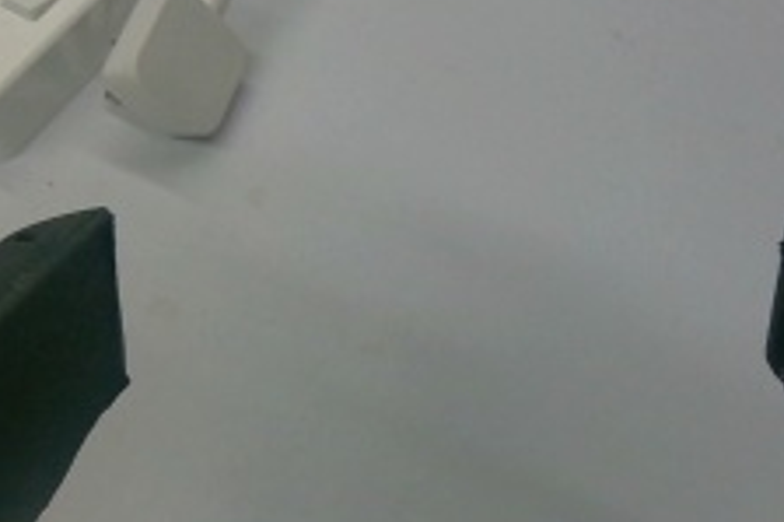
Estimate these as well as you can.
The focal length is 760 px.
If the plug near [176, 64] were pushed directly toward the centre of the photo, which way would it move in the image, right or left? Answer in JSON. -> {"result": "right"}
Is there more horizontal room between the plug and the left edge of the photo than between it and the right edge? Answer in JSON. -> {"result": "no"}
